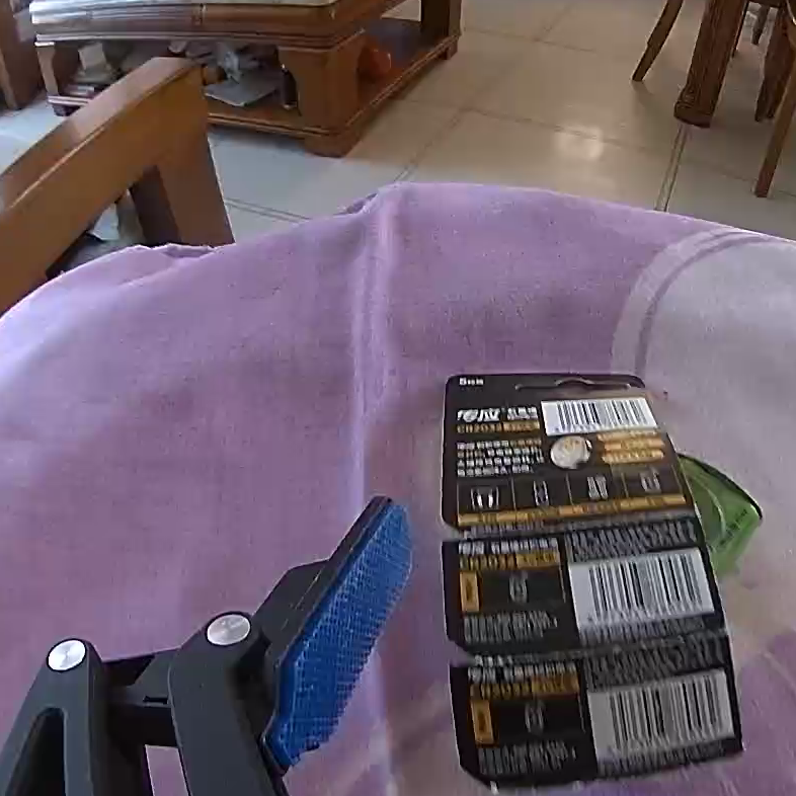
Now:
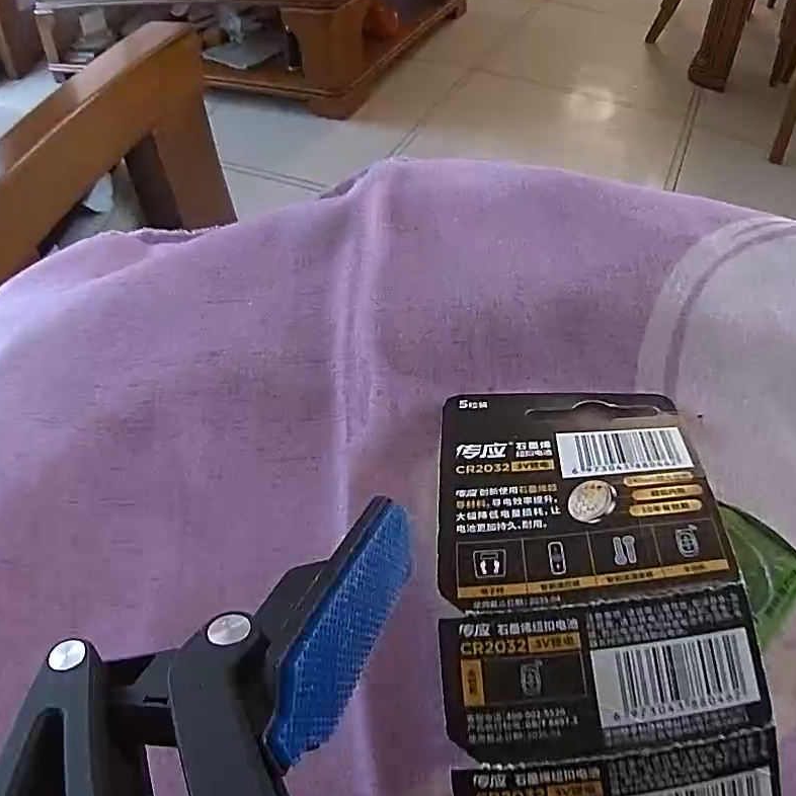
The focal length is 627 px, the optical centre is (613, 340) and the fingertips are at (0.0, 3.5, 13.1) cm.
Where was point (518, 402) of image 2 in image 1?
[509, 380]
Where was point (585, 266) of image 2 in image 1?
[569, 271]
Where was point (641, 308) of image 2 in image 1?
[616, 305]
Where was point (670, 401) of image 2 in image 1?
[640, 380]
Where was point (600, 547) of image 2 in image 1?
[577, 486]
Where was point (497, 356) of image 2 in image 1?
[492, 344]
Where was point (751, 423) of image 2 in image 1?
[711, 400]
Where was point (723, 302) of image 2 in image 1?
[686, 300]
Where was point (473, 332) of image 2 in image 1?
[471, 325]
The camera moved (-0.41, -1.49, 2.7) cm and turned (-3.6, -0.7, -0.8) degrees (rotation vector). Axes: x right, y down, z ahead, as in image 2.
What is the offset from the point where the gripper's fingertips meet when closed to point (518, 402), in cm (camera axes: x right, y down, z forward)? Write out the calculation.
Match in image 1: (509, 380)
Lens distortion: small
Corrected for the turn = (509, 380) rotated by (3.6, 0.7, 0.8) degrees = (517, 339)
Parallax in y = 339 - 402 = -63 px
Pixels from centre = 339 - 340 = -1 px
Depth = (focal length * move down - pixels from centre * move ahead) / parallax = (627 * (-1.49) - (-1) * 2.7) / (-63) = (-934.23 - (-2.7)) / (-63) = -931.53 / (-63) = 14.8 cm
Right of the camera = (x - centre x) * depth / focal length = (518 - 613) * 14.8 / 627 = -2.2 cm
Down from the camera = (y - centre y) * depth / focal length = (402 - 340) * 14.8 / 627 = 1.5 cm
Offset = (right, down, depth) - fingertips = (-2.2, 1.5, 14.8) - (0.0, 3.5, 13.1) = (-2.2, -2.0, 1.7) cm
Would closing now pinch that exact spot? no
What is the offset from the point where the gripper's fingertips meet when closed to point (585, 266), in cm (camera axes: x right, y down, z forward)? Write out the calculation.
Match in image 1: (569, 271)
Lens distortion: small
Corrected for the turn = (569, 271) rotated by (3.6, 0.7, 0.8) degrees = (578, 230)
Parallax in y = 230 - 266 = -36 px
Pixels from centre = 230 - 340 = -110 px
Depth = (focal length * move down - pixels from centre * move ahead) / parallax = (627 * (-1.49) - (-110) * 2.7) / (-36) = (-934.23 - (-297)) / (-36) = -637.23 / (-36) = 17.7 cm
Right of the camera = (x - centre x) * depth / focal length = (585 - 613) * 17.7 / 627 = -0.8 cm
Down from the camera = (y - centre y) * depth / focal length = (266 - 340) * 17.7 / 627 = -2.1 cm
Offset = (right, down, depth) - fingertips = (-0.8, -2.1, 17.7) - (0.0, 3.5, 13.1) = (-0.8, -5.6, 4.6) cm
Would closing now pinch that exact spot? no
